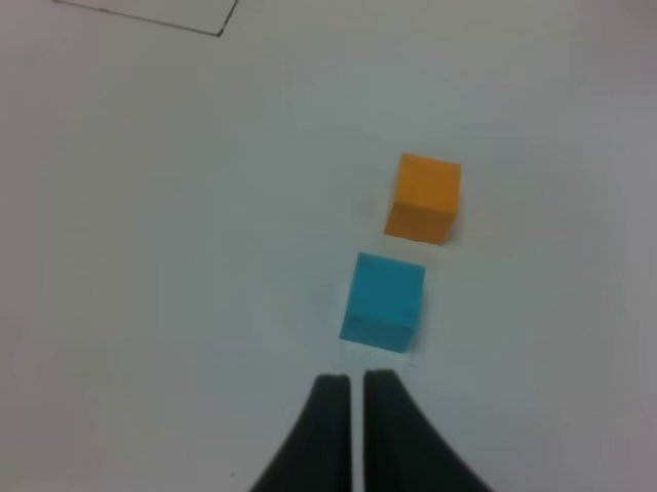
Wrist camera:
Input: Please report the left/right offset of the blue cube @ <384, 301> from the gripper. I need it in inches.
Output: 1.1 inches to the right, approximately.
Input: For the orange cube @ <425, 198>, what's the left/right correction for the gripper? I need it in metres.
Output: It's 0.058 metres to the right.
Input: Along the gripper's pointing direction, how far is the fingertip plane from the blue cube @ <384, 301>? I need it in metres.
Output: 0.210 metres.
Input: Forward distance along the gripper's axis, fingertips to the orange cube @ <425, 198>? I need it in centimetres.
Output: Looks like 26.9 centimetres.
